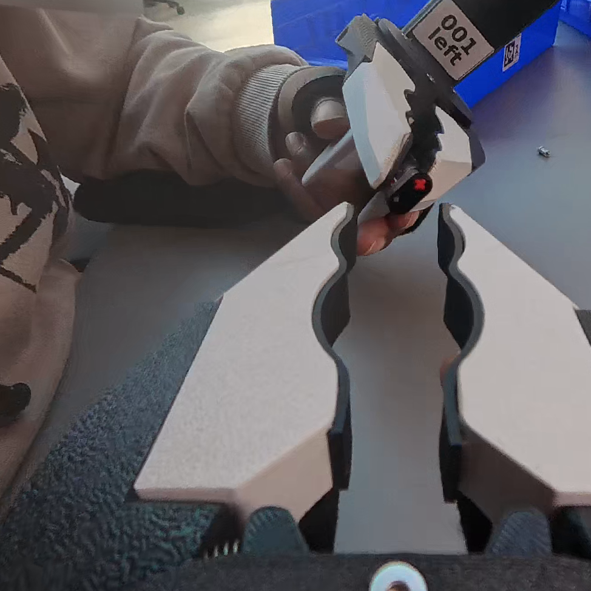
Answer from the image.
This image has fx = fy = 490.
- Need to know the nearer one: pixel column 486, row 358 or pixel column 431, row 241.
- pixel column 486, row 358
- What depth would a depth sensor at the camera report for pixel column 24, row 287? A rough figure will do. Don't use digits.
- twenty-nine centimetres
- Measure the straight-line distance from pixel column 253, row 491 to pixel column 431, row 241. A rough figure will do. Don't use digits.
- twenty-seven centimetres
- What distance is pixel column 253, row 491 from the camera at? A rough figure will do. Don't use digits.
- seven centimetres
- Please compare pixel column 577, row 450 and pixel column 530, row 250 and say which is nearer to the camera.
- pixel column 577, row 450
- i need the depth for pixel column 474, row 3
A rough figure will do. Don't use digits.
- twenty-three centimetres
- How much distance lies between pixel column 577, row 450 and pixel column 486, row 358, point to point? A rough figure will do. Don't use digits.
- two centimetres
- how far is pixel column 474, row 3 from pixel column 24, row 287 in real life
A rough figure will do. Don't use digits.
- twenty-eight centimetres
